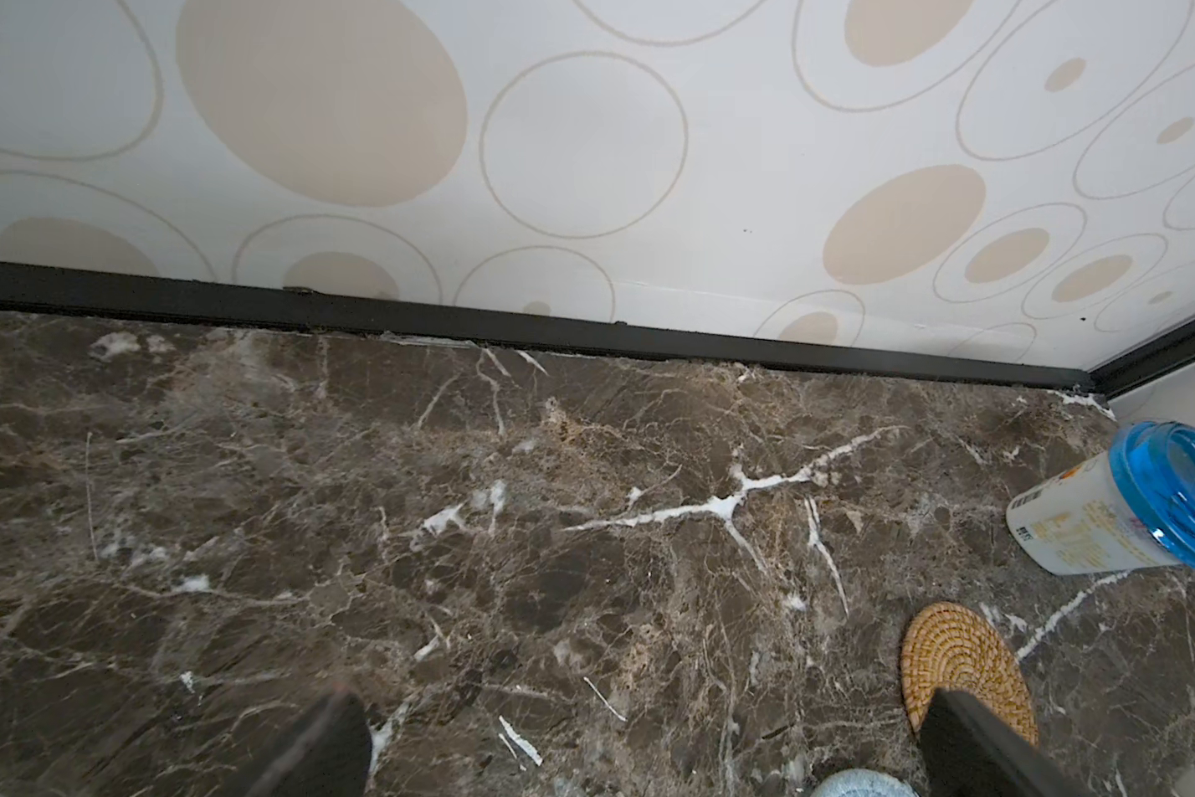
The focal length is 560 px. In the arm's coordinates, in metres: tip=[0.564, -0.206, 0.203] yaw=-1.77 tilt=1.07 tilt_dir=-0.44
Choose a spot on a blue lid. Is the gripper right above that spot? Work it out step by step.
Blue lid: at (1187, 496)
Going straight down, the gripper lands at: (475, 754)
Gap right in the picture ≈ 0.399 m
Gap up in the picture ≈ 0.129 m
Picture right, in the arm's axes = (cos(yaw), sin(yaw)) = (cos(-1.77), sin(-1.77)) = (-0.198, -0.980)
Picture up, in the arm's axes = (-sin(yaw), cos(yaw)) = (0.980, -0.198)
Move = gap right × picture right + gap up × picture up = 0.399 × (-0.198, -0.980) + 0.129 × (0.980, -0.198) = (0.047, -0.417) m
Target = tip + move = (0.564, -0.206) + (0.047, -0.417) = (0.611, -0.623) m
Distance to move = √(0.047² + (-0.417)²) = 0.420 m
Lined up (within 0.02 m)? 0.420 ≥ 0.02, so no
